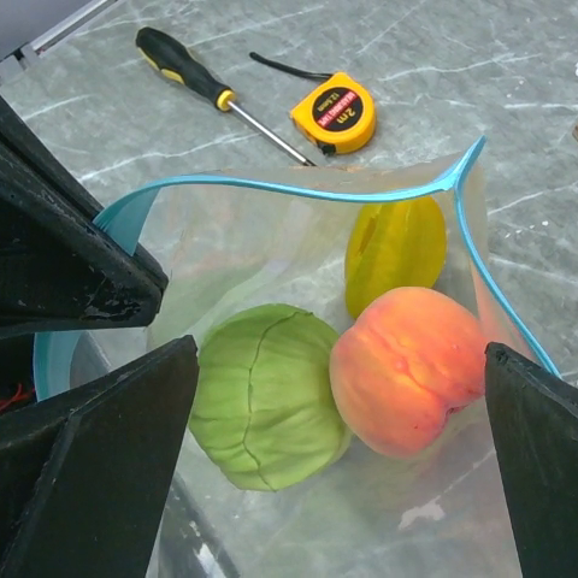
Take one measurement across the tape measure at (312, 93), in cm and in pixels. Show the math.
Physical size ≈ 4.8 cm
Edges: (290, 116), (333, 73)
Apparent size = √((333 − 290)² + (116 − 73)²) = 61 px
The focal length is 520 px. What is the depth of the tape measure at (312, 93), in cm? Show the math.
Distance = focal length × physical size ÷ apparent size = 520 × 4.8 ÷ 61 = 40.9 cm
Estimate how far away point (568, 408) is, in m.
0.094
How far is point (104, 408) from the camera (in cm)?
9.6
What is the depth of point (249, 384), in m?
0.242
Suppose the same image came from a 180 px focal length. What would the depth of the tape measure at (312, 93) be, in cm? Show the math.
Distance = focal length × physical size ÷ apparent size = 180 × 4.8 ÷ 61 = 14.2 cm
